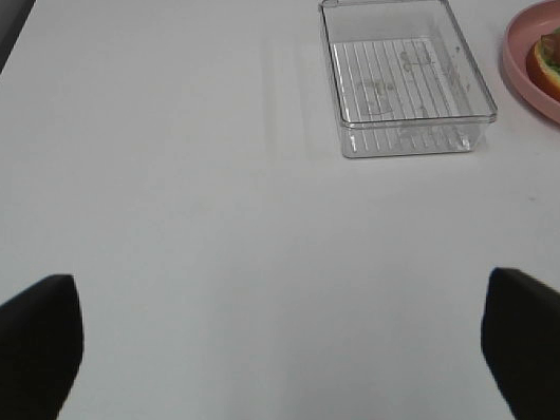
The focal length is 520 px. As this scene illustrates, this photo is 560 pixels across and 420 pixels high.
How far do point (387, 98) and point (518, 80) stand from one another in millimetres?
126

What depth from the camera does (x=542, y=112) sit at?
0.49 metres

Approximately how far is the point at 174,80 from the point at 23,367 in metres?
0.47

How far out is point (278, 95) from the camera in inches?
20.57

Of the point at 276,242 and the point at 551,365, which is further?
the point at 276,242

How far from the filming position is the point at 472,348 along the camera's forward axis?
365 millimetres

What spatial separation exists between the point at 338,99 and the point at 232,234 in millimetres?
153

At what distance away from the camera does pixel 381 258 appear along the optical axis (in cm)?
40.8

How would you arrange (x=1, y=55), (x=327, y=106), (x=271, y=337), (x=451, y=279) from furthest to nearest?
(x=1, y=55) → (x=327, y=106) → (x=451, y=279) → (x=271, y=337)

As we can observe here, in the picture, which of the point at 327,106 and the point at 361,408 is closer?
the point at 361,408

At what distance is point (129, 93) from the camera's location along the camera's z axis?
525mm

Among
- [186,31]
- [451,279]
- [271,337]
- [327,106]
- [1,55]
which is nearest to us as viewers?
[271,337]

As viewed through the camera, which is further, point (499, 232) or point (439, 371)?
point (499, 232)

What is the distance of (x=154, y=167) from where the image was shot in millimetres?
467

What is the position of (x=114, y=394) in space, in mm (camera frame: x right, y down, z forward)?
(-107, 119, 351)

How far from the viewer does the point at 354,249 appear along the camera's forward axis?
413 mm

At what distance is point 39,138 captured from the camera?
1.603 ft

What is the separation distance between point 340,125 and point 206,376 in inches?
8.82

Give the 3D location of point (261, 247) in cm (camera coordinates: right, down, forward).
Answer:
(-1.5, 3.0, 41.6)

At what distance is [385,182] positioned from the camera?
45.3 cm

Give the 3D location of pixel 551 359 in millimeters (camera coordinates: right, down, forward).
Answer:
(49, 27, 98)

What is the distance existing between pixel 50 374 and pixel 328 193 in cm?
35.3

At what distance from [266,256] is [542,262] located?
0.21 m
